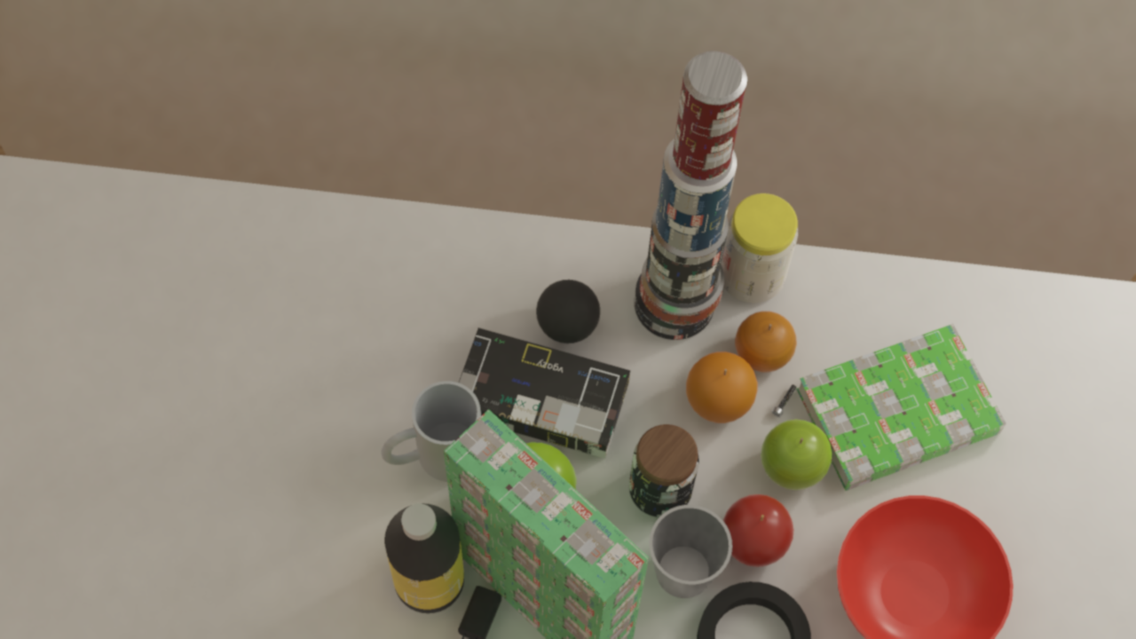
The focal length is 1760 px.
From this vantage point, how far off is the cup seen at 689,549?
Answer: Approx. 1.74 metres.
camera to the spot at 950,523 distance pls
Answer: Approx. 1.73 metres.
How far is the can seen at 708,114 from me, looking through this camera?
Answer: Approx. 1.48 metres.
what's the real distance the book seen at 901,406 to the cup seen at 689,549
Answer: Approx. 0.26 metres.
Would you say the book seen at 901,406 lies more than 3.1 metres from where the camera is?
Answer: No.
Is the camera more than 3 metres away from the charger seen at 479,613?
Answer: No.
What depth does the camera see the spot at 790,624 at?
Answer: Approx. 1.70 metres.
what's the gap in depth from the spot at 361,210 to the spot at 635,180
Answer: Approx. 0.30 metres.
